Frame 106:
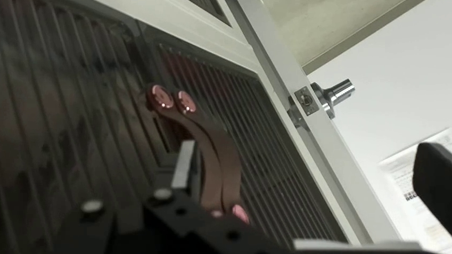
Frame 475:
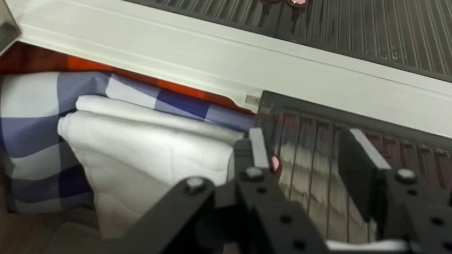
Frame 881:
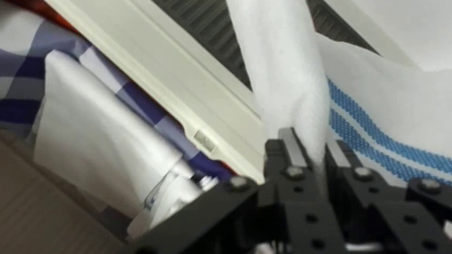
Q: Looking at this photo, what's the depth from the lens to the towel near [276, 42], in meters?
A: Looks like 0.18 m.
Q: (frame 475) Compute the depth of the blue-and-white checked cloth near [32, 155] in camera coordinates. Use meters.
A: The blue-and-white checked cloth near [32, 155] sits about 0.34 m away.
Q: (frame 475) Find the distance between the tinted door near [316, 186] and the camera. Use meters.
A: The camera is 0.24 m from the tinted door near [316, 186].
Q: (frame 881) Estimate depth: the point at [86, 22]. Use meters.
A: I'd estimate 0.30 m.
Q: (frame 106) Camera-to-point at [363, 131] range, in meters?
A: Roughly 3.27 m from the viewpoint.
